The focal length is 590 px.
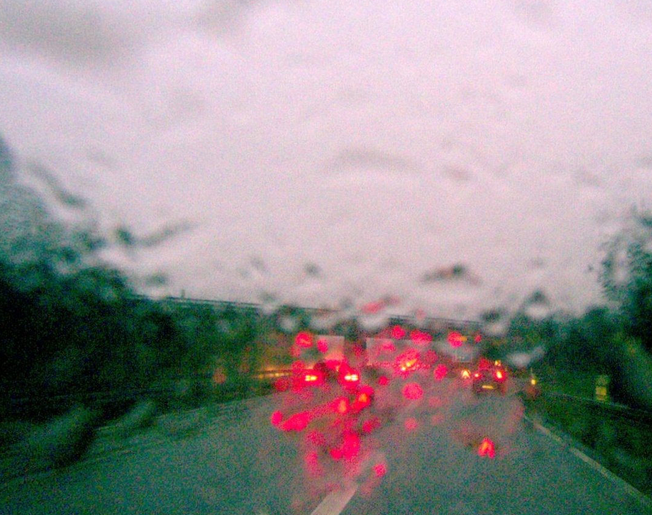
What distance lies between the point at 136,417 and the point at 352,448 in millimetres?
6252

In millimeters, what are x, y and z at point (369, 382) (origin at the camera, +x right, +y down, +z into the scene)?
(1331, 3638, 17451)

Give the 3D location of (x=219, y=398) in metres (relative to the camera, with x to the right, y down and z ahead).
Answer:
(-4.11, 5.64, 24.57)

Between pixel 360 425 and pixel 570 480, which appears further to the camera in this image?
pixel 360 425

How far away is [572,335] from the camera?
477 inches

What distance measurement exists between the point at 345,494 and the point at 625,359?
306 inches

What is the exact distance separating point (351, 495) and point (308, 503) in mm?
615

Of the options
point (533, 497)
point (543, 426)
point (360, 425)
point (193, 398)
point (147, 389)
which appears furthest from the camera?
point (193, 398)

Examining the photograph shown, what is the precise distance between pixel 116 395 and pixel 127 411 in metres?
0.60

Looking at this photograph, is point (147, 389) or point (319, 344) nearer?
point (319, 344)

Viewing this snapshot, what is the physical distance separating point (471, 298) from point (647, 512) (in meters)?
69.7

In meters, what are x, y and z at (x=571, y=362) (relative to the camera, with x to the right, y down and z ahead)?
(5.30, 2.17, 11.91)

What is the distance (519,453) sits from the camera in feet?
29.8

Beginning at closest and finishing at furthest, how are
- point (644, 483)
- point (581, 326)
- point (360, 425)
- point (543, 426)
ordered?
point (644, 483)
point (581, 326)
point (543, 426)
point (360, 425)

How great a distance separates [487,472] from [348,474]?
75.5 inches

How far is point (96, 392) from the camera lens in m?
18.6

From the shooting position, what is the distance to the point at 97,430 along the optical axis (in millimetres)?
15079

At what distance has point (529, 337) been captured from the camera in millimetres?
55809

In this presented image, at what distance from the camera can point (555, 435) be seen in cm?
1142

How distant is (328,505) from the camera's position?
6.21 m

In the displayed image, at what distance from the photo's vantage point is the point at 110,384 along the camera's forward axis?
19.8 m

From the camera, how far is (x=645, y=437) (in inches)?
390

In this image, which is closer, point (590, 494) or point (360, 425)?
point (590, 494)
